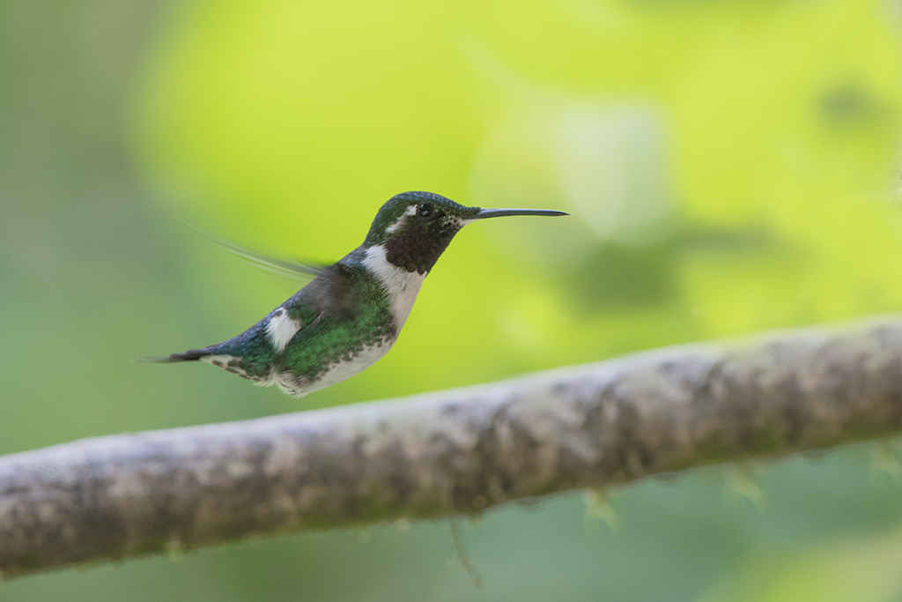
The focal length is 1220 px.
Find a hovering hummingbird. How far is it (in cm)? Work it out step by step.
Position in the image: (346, 301)
Edge pixels: (158, 362), (552, 211)
Apparent span = √((552 − 158)² + (362 − 211)²) = 422 px
True span ≈ 7.0 cm
Depth = focal length × true span / apparent span = 1220 × 7.0 / 422 = 20.2 cm
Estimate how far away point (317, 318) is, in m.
0.205
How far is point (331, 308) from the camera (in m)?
0.204
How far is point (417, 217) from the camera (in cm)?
20.3
